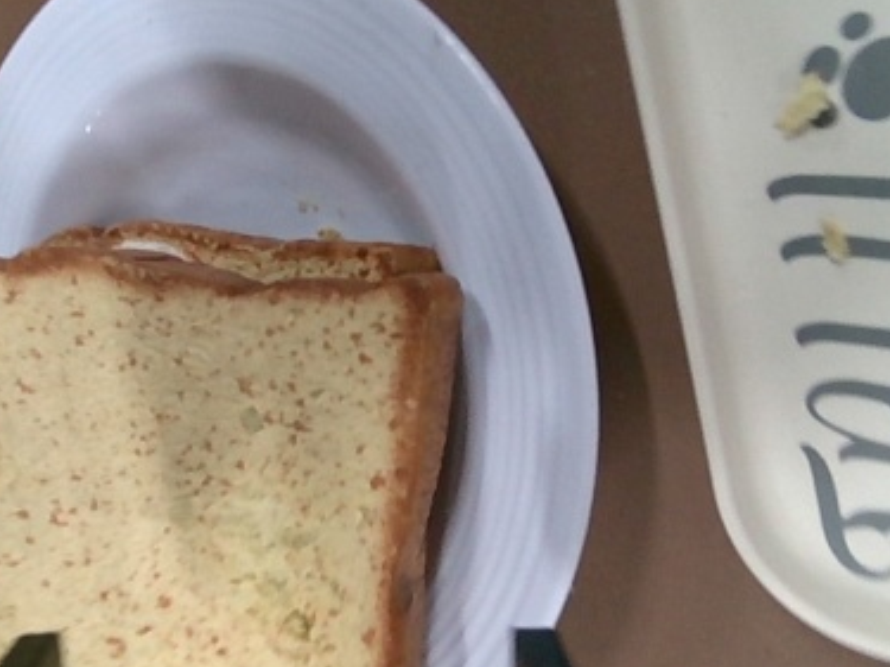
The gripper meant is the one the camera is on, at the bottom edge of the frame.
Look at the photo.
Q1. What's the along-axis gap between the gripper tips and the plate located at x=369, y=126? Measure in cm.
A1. Around 5.2 centimetres

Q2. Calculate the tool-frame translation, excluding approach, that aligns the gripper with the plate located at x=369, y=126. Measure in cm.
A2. 1.6 centimetres to the right, 9.8 centimetres up

